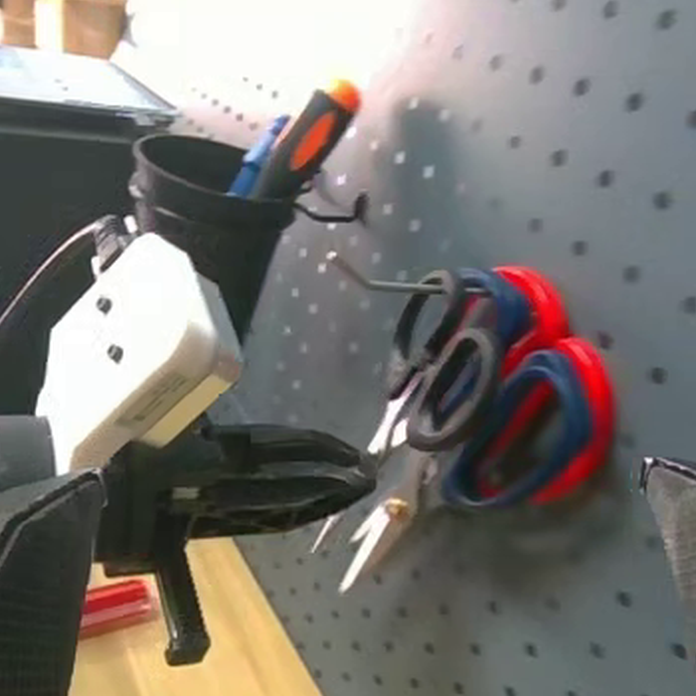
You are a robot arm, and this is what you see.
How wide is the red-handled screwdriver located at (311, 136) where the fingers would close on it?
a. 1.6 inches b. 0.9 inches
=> b
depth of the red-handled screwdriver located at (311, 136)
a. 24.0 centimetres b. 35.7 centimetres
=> b
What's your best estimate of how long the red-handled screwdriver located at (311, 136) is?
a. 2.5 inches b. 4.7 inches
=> a
